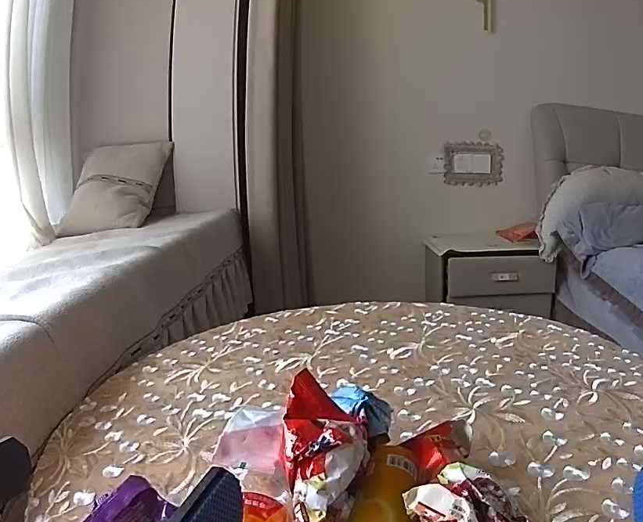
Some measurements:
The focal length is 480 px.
[INFO] the nightstand near (489, 272) range from camera: 1.74 m
[INFO] the spot at (363, 246) camera depth: 2.15 m
[INFO] depth of the purple wrapper near (120, 515): 0.27 m
[INFO] measured depth of the spot at (317, 164): 2.08 m
[INFO] camera-nearest of the spot at (261, 140) and the spot at (69, 251): the spot at (69, 251)
[INFO] the spot at (124, 92) vs the spot at (315, 257) farther: the spot at (315, 257)
[INFO] viewer distance to the spot at (283, 75): 1.71 m
